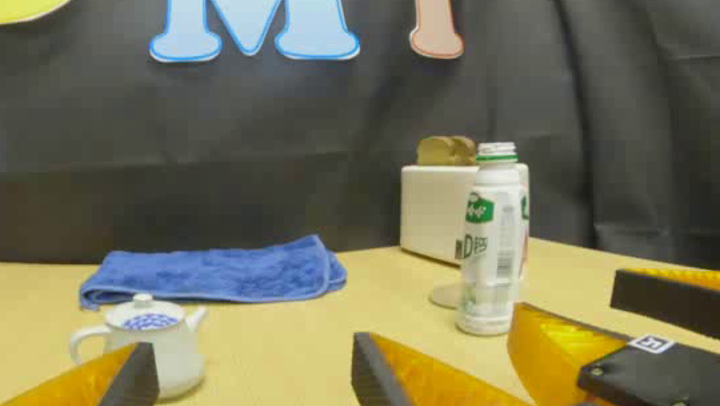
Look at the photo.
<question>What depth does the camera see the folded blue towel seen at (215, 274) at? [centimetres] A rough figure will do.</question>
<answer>55 cm.</answer>
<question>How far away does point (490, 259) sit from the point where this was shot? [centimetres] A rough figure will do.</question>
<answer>40 cm.</answer>
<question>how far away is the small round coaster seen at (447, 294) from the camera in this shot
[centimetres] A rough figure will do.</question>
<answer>55 cm.</answer>
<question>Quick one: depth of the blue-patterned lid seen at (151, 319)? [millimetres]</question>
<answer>283 mm.</answer>
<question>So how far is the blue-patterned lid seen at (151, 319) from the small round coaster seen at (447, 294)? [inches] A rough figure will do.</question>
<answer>15 in.</answer>
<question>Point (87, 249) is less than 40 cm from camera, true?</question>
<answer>Nope.</answer>
